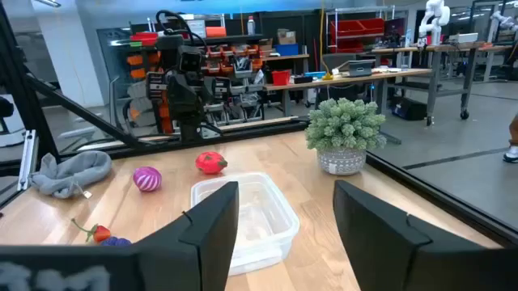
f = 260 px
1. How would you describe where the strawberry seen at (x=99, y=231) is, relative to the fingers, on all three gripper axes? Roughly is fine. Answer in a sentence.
You'd move 243 millimeters to the left, 191 millimeters down and 214 millimeters forward.
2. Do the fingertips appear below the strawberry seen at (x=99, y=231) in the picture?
No.
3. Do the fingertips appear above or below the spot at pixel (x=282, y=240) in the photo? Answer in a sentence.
The fingertips appear above the spot at pixel (x=282, y=240) in the photo.
